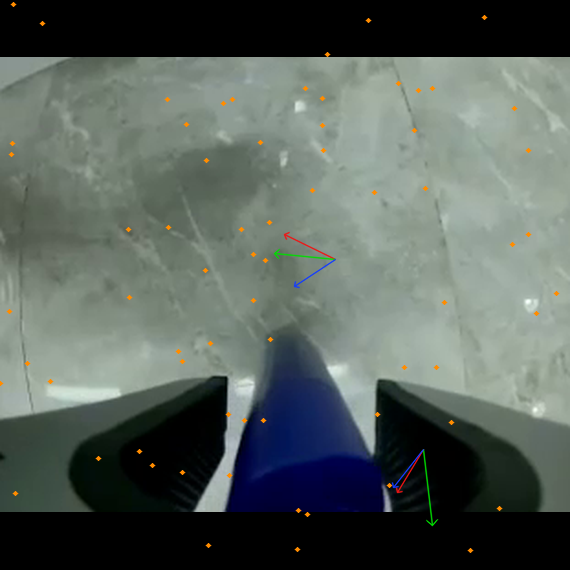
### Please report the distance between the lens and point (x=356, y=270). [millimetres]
approx. 224 mm

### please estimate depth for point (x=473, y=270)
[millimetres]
approx. 225 mm

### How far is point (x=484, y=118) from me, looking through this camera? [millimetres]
approx. 230 mm

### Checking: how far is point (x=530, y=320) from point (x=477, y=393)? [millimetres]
approx. 94 mm

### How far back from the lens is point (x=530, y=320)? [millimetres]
approx. 223 mm

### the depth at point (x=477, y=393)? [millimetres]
approx. 220 mm

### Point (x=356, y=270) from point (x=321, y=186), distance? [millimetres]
approx. 78 mm

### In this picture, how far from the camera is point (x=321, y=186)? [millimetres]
approx. 226 mm

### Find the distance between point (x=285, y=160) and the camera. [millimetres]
approx. 226 mm

